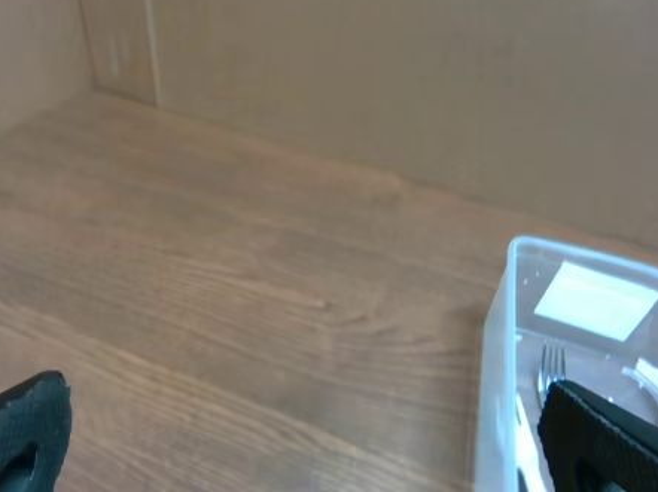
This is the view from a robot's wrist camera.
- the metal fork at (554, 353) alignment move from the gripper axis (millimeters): 224 right, then 227 down
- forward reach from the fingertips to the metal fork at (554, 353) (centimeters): 27.5
